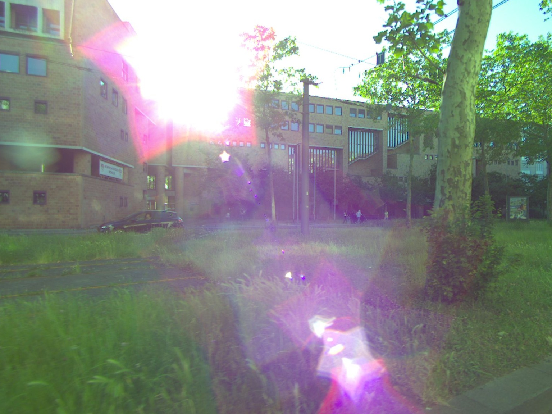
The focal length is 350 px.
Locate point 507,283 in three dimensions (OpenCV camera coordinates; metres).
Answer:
(3.46, 1.10, 5.43)

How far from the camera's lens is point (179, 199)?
54103 mm

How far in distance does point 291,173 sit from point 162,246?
126 feet

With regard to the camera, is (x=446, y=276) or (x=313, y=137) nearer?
(x=446, y=276)

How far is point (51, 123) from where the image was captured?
26.5m

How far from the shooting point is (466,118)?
4804mm

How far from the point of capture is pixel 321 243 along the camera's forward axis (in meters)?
13.3

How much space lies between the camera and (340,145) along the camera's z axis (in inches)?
2531

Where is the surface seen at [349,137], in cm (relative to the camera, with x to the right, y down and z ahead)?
(1347, -1219, 6573)

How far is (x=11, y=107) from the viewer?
83.6 feet

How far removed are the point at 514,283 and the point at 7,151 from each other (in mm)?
33846

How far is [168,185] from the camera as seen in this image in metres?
58.3

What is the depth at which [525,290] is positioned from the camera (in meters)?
5.06

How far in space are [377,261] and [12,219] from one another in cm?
2749

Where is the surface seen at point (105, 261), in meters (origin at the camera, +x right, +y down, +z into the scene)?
(-4.43, 1.36, 9.03)

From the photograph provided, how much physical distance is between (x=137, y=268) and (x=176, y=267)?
94cm

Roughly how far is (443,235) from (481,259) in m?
0.48

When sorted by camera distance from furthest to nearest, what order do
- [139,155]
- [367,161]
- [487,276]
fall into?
[367,161] → [139,155] → [487,276]

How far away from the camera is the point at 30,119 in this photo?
85.1ft

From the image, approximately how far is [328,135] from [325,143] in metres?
1.48

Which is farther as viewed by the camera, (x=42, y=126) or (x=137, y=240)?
(x=42, y=126)

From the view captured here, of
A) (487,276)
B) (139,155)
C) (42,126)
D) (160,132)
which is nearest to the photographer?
(487,276)
